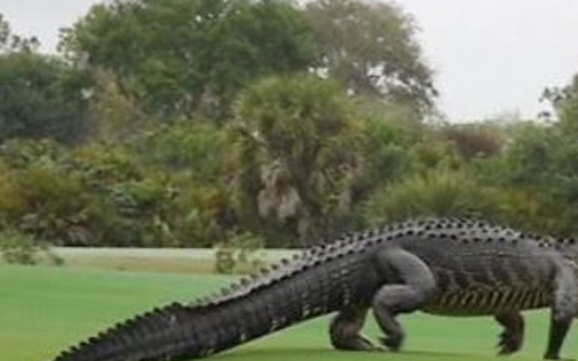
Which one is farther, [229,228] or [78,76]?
[78,76]

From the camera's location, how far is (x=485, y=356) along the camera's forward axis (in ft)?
31.6

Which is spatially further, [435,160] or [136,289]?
[435,160]

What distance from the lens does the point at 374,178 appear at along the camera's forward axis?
39721 mm

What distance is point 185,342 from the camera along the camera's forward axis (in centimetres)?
943

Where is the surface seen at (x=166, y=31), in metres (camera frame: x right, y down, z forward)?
(-4.57, -5.57, 65.70)

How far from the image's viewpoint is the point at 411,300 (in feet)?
31.8

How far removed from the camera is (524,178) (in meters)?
39.0

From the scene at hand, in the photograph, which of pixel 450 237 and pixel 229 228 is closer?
pixel 450 237

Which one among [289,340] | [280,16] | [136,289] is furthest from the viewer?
[280,16]

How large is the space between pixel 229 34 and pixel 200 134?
702 inches

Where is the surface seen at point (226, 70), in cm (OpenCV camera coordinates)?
(-228, -401, 6365)

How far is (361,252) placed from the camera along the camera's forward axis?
985 cm

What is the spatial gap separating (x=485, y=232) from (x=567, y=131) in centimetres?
3091

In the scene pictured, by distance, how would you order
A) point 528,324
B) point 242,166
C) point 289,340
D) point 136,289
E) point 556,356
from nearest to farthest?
point 556,356 → point 289,340 → point 528,324 → point 136,289 → point 242,166

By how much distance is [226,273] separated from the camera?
27.1m

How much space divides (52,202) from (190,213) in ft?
11.3

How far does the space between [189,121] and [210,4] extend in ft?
45.7

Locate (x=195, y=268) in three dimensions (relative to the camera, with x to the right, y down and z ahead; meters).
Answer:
(-1.56, 1.47, 29.21)

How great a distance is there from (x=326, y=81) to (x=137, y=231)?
5490 millimetres

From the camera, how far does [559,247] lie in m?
10.2

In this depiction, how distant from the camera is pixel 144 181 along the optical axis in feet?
131

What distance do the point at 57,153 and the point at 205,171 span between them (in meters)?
3.61
